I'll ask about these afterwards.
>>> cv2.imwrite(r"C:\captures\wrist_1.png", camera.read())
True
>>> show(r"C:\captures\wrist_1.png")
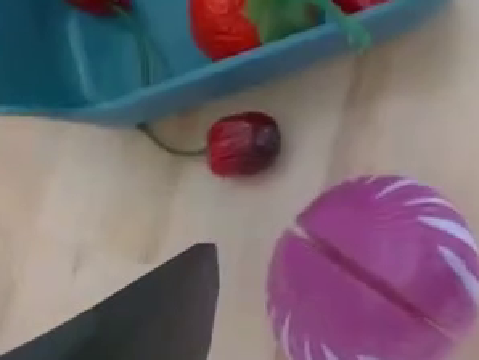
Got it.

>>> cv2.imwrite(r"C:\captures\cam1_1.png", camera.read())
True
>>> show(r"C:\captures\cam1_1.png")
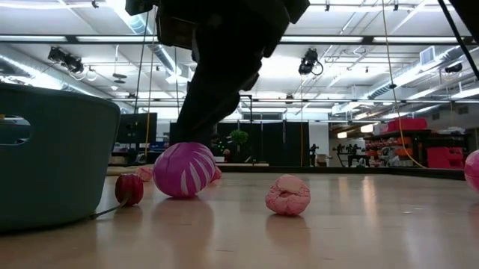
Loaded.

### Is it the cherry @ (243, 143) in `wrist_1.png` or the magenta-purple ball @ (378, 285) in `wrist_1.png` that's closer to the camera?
Should be the magenta-purple ball.

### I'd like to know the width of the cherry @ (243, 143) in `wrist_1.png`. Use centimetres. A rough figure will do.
Roughly 2 cm.

